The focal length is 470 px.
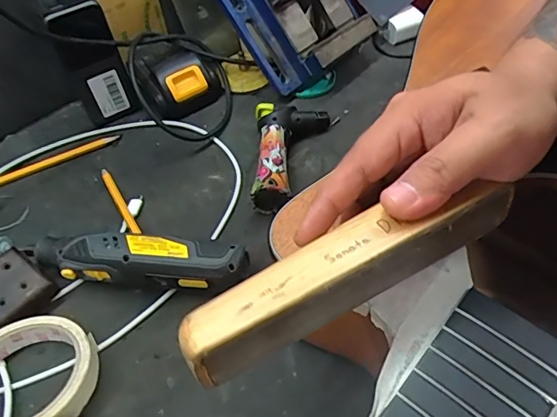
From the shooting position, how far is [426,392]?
0.214m

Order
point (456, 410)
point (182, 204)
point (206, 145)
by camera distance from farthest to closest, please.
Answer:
point (206, 145) > point (182, 204) > point (456, 410)

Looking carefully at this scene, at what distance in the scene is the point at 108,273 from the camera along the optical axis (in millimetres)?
382

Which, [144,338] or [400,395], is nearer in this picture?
[400,395]

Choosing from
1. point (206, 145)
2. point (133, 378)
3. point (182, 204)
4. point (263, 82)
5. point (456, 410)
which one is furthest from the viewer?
point (263, 82)

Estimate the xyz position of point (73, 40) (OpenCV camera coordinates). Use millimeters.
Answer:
(-187, -154, 442)

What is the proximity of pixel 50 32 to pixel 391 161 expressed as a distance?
0.349m

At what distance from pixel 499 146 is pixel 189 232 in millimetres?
289

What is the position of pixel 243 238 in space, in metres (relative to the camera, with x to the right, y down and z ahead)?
(-0.031, 0.026, 0.421)

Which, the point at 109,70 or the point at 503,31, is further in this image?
the point at 109,70

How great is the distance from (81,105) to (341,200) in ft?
1.425

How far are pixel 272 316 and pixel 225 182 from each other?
29.2 centimetres

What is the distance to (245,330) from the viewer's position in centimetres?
18.2

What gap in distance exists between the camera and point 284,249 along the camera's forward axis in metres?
0.274

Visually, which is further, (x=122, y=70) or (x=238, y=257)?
(x=122, y=70)

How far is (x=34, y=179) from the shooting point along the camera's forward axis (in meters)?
0.496

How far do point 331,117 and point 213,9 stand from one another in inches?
8.18

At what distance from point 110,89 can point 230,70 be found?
13.7 cm

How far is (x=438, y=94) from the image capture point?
8.78 inches

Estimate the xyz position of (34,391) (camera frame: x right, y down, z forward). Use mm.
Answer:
(-178, 134, 354)

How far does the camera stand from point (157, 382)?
0.351m

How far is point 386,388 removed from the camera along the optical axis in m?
0.223

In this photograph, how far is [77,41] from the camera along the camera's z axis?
445 millimetres
